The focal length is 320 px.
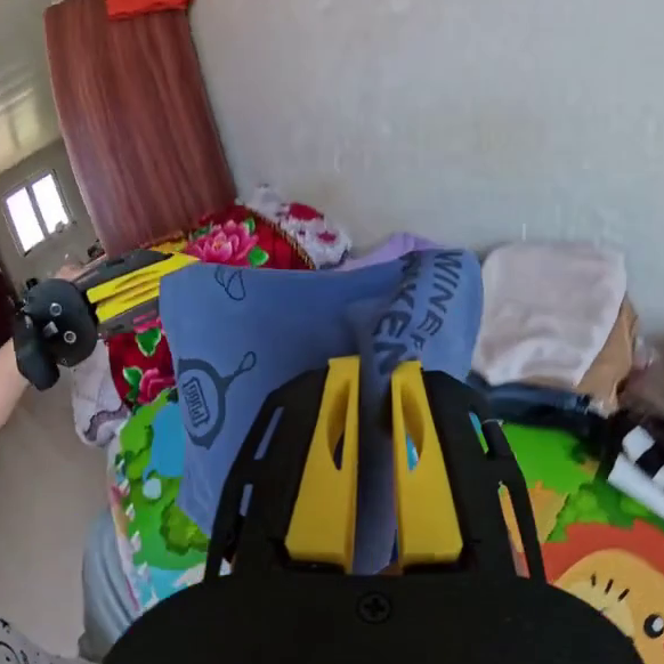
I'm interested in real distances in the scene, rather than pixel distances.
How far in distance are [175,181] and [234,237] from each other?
0.62 metres

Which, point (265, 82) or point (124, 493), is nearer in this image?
point (124, 493)

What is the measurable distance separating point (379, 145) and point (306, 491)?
33.93 inches

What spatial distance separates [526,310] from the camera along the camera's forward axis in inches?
16.95

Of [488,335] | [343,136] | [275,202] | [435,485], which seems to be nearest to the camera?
[435,485]

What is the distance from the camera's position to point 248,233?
3.096 feet

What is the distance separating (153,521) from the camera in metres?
0.44

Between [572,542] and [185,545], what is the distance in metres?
0.52

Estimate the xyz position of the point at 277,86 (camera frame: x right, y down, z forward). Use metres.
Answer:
(-0.200, -0.815, 0.899)

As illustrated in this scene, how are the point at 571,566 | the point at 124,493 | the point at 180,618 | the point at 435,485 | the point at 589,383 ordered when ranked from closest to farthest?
the point at 180,618, the point at 435,485, the point at 571,566, the point at 589,383, the point at 124,493

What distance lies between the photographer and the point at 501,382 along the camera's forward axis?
1.261ft

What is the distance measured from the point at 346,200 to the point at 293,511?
988 millimetres

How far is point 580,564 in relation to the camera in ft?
0.72

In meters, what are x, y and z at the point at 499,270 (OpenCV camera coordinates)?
(0.303, -0.118, 0.533)

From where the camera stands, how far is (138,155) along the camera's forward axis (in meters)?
1.12

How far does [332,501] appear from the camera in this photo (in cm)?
6.6

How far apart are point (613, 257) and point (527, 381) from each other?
1.012ft

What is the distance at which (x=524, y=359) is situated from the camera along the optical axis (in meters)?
0.37

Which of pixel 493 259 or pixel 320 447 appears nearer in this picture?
pixel 320 447

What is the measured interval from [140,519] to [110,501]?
127mm

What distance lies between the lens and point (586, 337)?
34.1 cm

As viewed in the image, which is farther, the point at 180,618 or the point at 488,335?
the point at 488,335

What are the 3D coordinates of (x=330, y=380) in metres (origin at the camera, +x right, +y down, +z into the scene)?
(-0.001, 0.016, 0.104)
